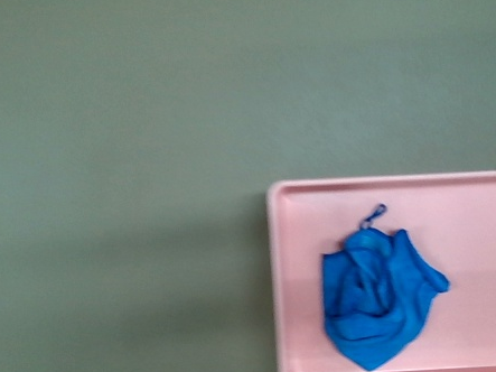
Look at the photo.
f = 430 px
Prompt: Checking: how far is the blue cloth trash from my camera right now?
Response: 456 millimetres.

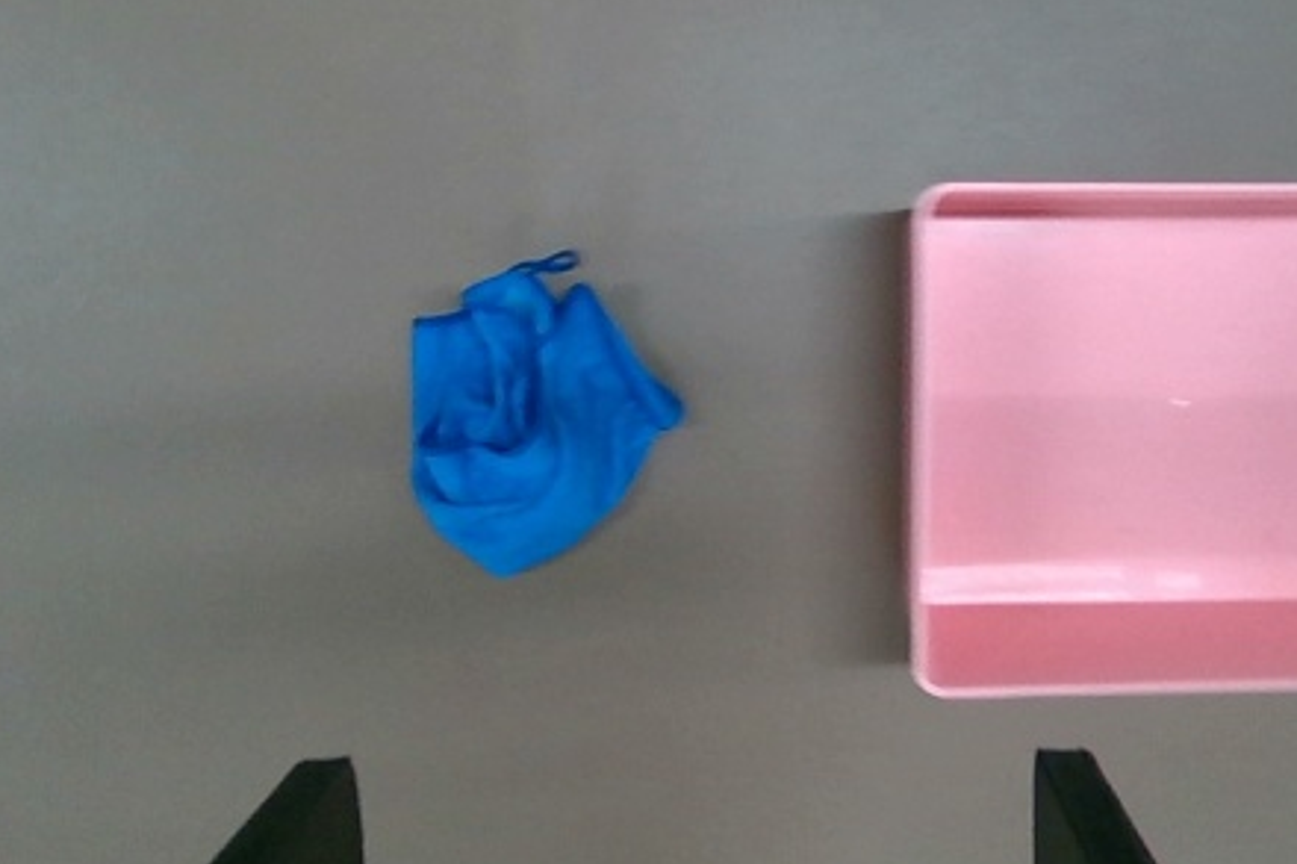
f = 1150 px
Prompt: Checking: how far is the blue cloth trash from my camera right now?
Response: 589 millimetres.

